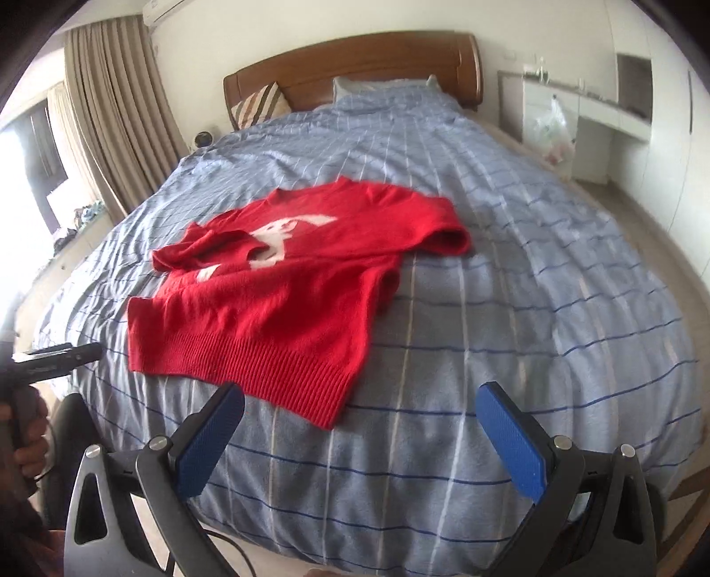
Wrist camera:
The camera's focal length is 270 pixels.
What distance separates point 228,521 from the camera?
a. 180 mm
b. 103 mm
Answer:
a
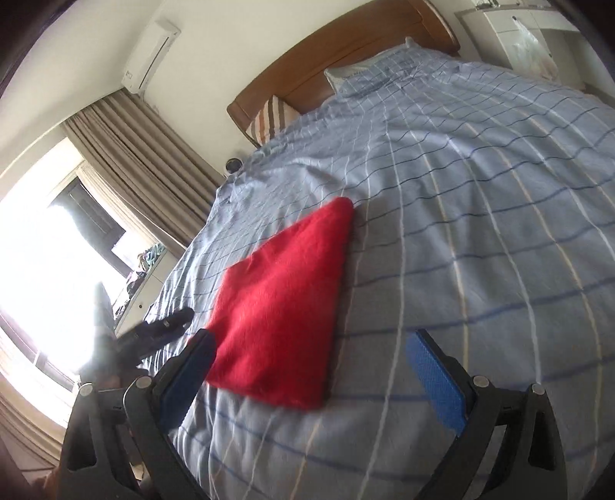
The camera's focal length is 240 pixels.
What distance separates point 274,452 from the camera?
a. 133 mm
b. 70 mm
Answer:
a
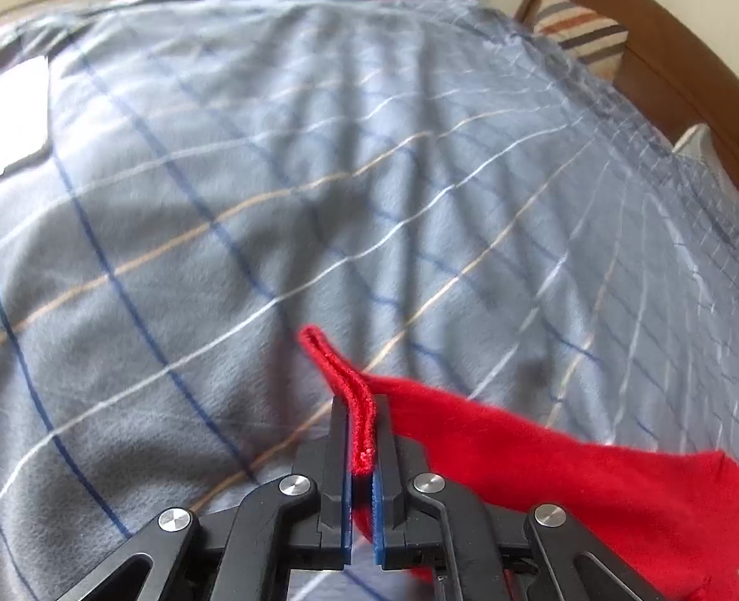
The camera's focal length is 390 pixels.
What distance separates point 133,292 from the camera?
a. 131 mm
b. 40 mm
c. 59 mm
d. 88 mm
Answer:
a
